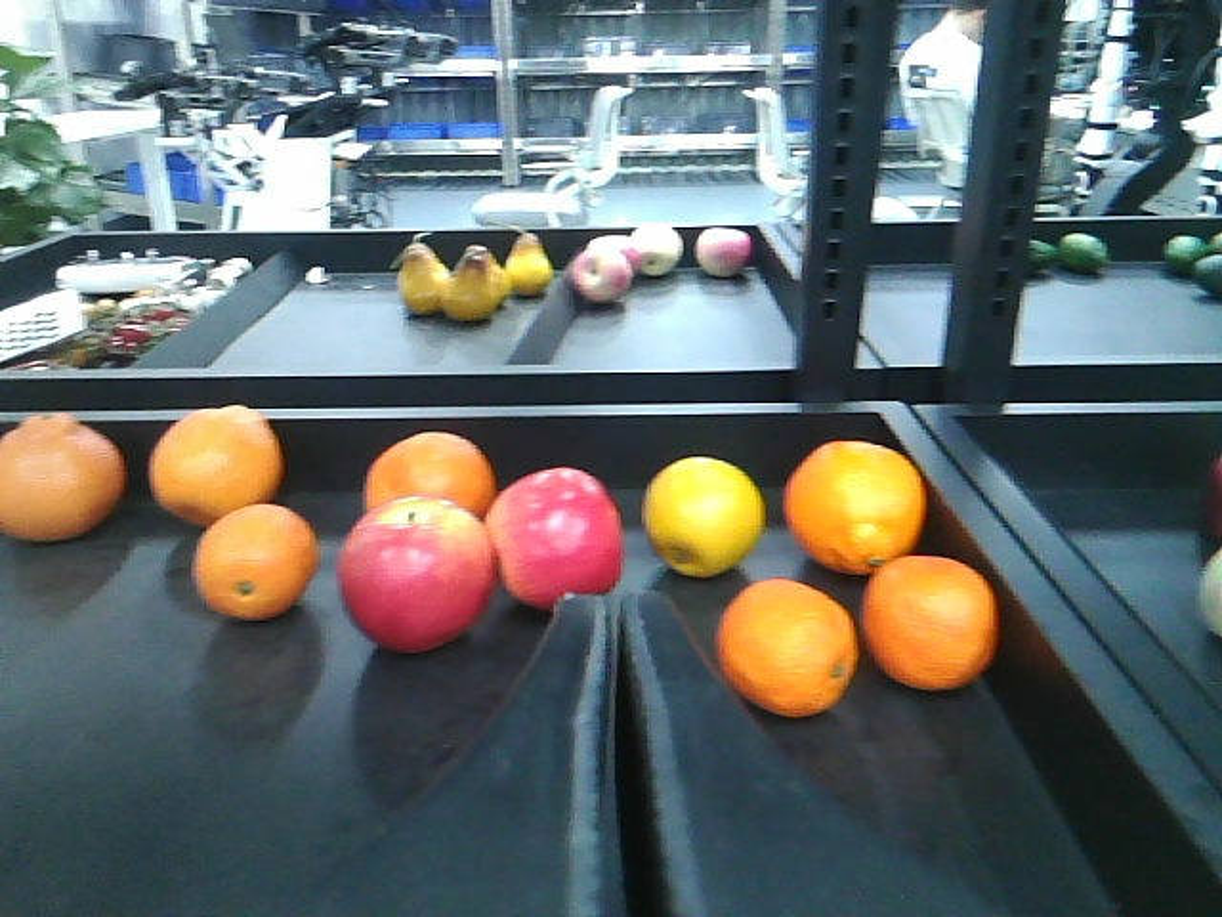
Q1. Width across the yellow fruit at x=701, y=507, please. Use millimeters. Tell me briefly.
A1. To fit around the yellow fruit at x=701, y=507, the fingers should spread 82 millimeters.

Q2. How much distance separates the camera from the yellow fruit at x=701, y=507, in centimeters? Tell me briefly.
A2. The camera is separated from the yellow fruit at x=701, y=507 by 64.3 centimeters.

